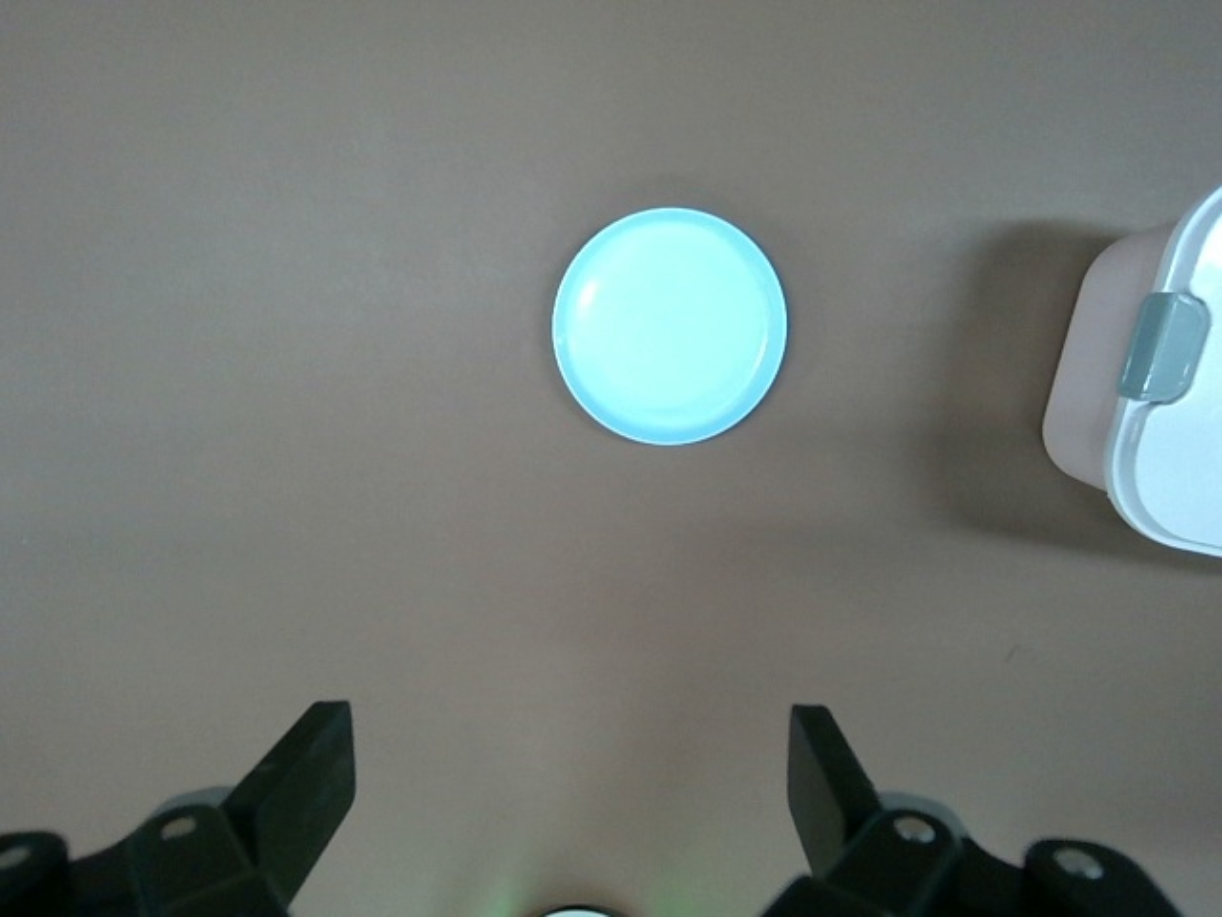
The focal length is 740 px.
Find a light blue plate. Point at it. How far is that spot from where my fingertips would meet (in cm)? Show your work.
Where the fingertips would meet: pixel (570, 746), depth ~ 16.4 cm
Light blue plate: pixel (669, 319), depth ~ 59.6 cm
Ahead = object depth - fingertip depth = 59.6 - 16.4 = 43.2 cm
Right of the fingertips ~ 5.2 cm
Down from the fingertips ~ -18.0 cm
Total distance = sqrt(ahead**2 + right**2 + down**2) = sqrt(43.2**2 + 5.2**2 + (-18.0)**2) = 47.1 cm
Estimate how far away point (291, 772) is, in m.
0.124
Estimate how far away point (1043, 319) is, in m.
0.596
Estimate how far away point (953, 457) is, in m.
0.618
